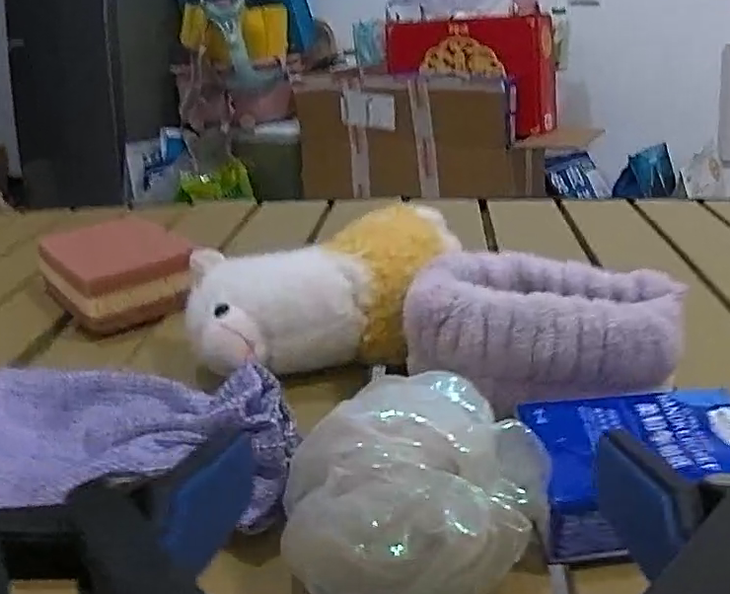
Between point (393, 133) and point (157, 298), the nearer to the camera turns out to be point (157, 298).
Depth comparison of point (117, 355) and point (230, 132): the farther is point (230, 132).
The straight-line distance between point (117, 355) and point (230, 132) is 184.1 centimetres.
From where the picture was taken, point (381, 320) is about 28.5 centimetres away.
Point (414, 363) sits 26.4 centimetres from the camera.
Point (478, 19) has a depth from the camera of 155.2 centimetres.
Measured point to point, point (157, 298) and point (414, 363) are 16.5 centimetres apart.
